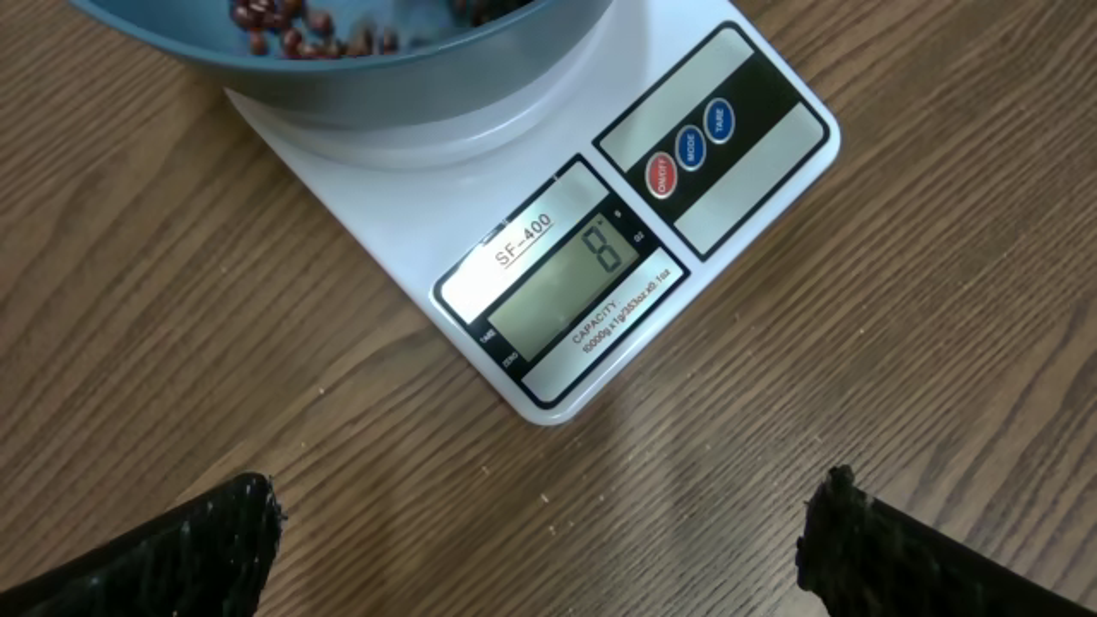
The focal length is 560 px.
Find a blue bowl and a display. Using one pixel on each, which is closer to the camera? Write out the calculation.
Blue bowl: at (429, 84), depth ≈ 12.3 cm
Display: at (595, 256), depth ≈ 18.4 cm
Depths: 12.3 < 18.4
Answer: blue bowl
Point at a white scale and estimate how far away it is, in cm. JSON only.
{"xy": [557, 211], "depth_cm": 18.4}
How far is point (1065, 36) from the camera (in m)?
0.217
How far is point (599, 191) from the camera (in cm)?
18.5
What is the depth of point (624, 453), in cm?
19.3
